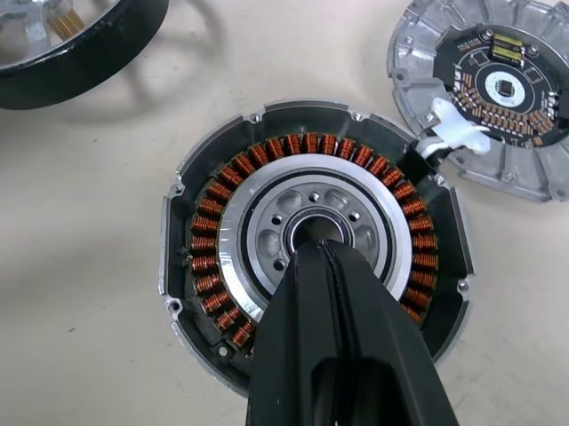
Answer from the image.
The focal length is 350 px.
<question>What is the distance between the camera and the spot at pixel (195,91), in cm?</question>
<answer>Estimated at 14.4 cm.</answer>
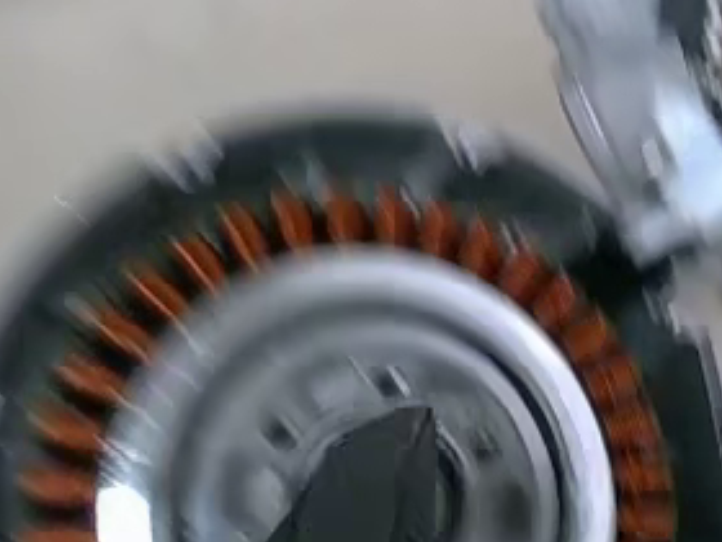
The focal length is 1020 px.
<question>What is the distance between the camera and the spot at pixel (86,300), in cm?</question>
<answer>Estimated at 11.5 cm.</answer>
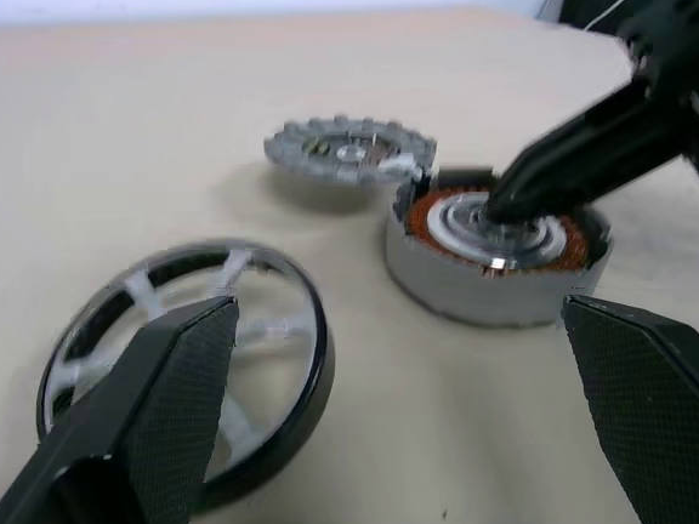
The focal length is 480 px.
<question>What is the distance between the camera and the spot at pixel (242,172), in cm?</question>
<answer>Estimated at 27.7 cm.</answer>
